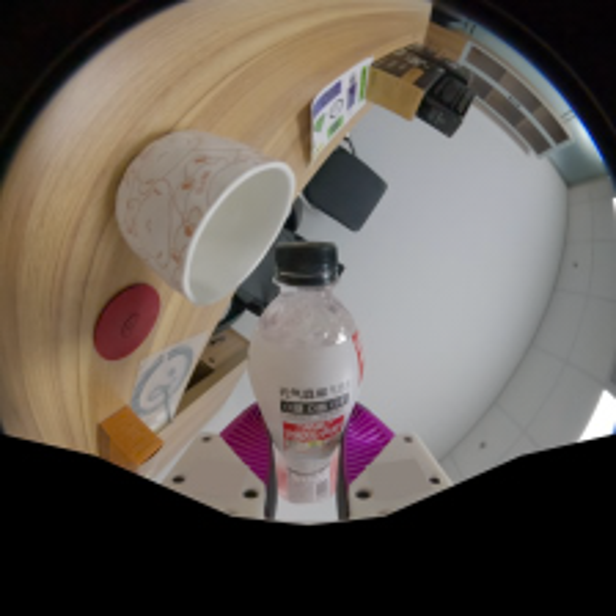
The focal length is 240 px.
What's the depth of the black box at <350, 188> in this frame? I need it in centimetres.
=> ~116 centimetres.
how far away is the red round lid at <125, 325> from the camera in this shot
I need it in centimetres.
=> ~17 centimetres.
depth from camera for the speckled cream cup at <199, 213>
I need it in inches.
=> ~3 inches.
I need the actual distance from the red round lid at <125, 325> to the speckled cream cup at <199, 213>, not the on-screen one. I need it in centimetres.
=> ~17 centimetres.
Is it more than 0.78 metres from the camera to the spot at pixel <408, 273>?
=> Yes.
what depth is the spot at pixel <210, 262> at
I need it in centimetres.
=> ~15 centimetres.
